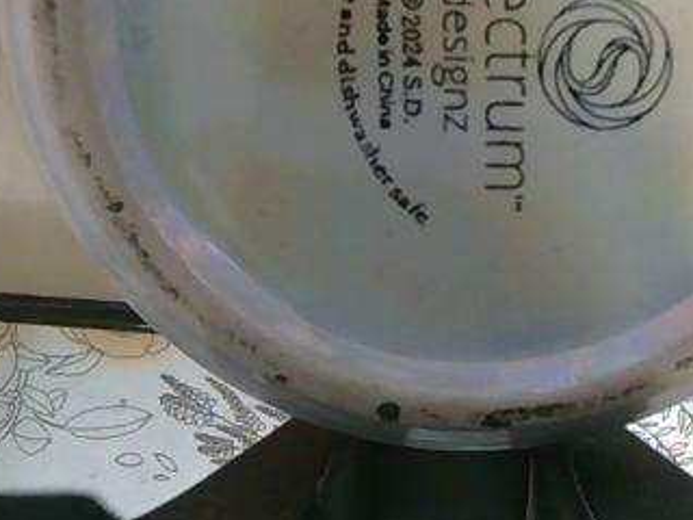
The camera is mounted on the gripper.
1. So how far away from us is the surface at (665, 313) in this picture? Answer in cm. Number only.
8.3
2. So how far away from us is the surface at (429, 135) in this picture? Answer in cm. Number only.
8.1
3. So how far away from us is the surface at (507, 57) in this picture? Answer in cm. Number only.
7.8
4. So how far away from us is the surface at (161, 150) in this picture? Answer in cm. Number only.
8.5
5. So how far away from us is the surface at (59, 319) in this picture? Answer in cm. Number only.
20.4
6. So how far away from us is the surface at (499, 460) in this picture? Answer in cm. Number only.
10.6
